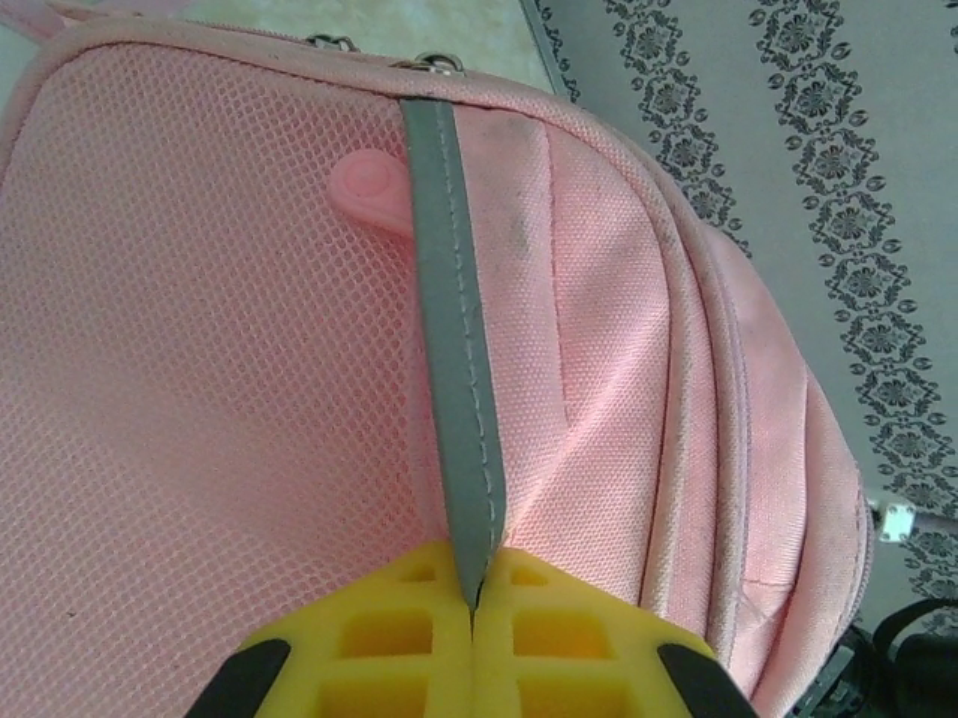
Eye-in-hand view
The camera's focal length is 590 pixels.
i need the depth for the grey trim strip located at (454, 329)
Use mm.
84 millimetres
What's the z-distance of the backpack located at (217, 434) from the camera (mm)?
104 millimetres
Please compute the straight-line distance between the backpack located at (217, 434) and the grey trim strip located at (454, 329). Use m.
0.050 metres
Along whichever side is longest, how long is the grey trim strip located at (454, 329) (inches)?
2.9 inches
